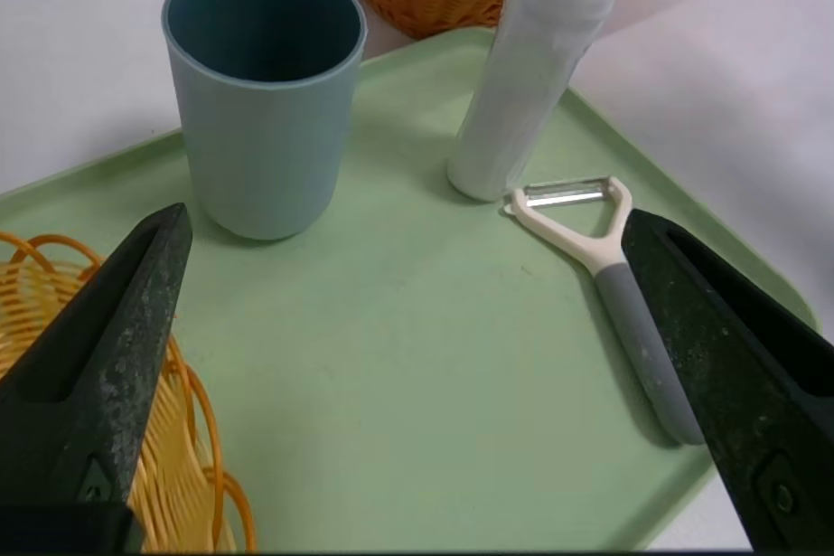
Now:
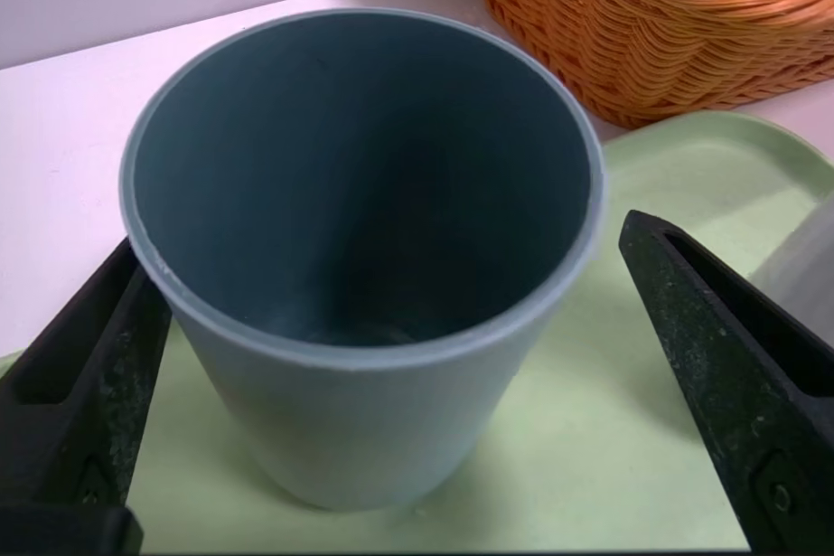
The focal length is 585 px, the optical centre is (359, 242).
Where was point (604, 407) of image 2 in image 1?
[405, 189]
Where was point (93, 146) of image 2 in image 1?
[52, 58]
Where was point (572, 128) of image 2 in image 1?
[356, 9]
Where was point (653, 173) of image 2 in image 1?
[436, 66]
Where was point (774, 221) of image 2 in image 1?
hidden
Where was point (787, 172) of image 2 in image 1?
hidden
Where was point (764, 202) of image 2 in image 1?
hidden
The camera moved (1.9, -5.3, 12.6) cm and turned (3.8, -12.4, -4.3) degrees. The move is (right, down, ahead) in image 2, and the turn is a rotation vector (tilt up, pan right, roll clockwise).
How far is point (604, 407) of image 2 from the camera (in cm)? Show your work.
Same point in image 1: (405, 189)
Lens distortion: small
With the camera's turn undone = (405, 189) rotated by (-3.8, 12.4, 4.3) degrees = (539, 235)
Parallax in y = 235 - 407 = -172 px
Pixels from centre = 235 - 242 = -7 px
Depth = (focal length * move down - pixels from centre * move ahead) / parallax = (585 * (-5.3) - (-7) * 12.6) / (-172) = (-3100.5 - (-88.2)) / (-172) = -3012.3 / (-172) = 17.5 cm
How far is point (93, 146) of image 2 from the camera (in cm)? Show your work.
Same point in image 1: (52, 58)
Lens distortion: small
With the camera's turn undone = (52, 58) rotated by (-3.8, 12.4, 4.3) degrees = (214, 97)
Parallax in x = 214 - 93 = 121 px
Pixels from centre = 214 - 359 = -145 px
Depth = (focal length * move right - pixels from centre * move ahead) / parallax = (585 * 1.9 - (-145) * 12.6) / 121 = (1111.5 - (-1827)) / 121 = 2938.5 / 121 = 24.3 cm
